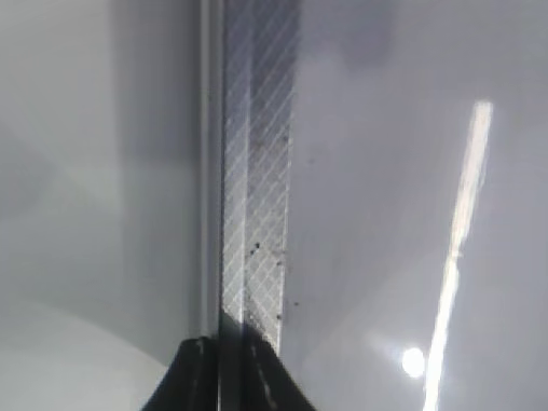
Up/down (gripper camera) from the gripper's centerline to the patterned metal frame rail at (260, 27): up
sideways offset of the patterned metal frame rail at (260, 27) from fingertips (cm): right by 0.6
